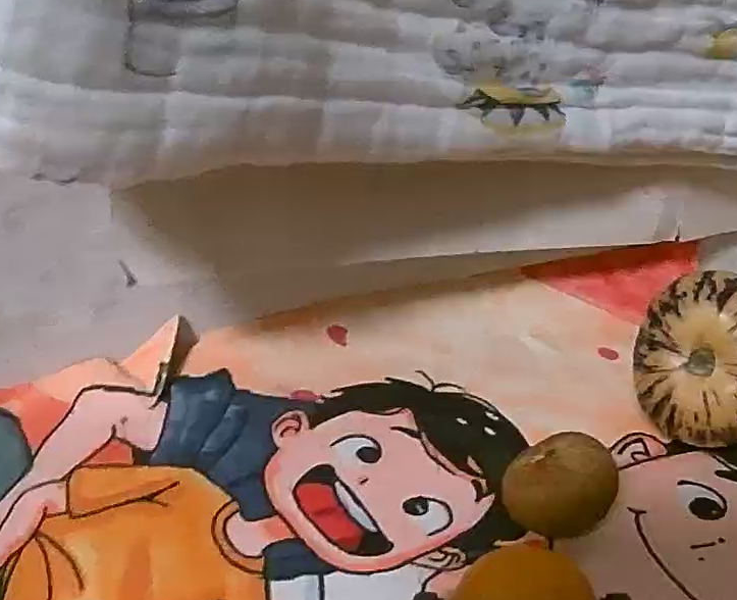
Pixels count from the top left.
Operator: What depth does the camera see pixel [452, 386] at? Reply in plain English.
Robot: From the lens, pixel [452, 386] is about 0.24 meters away.
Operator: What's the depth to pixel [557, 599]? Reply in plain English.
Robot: In this image, the depth of pixel [557, 599] is roughly 0.13 meters.
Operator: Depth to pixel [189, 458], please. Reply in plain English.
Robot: Measured from the camera, pixel [189, 458] is 0.21 meters away.
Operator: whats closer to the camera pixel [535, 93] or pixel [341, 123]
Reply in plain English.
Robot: Of pixel [341, 123] and pixel [535, 93], the one nearer the lens is pixel [341, 123].
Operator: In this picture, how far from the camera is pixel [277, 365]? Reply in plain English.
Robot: Pixel [277, 365] sits 0.24 meters from the camera.
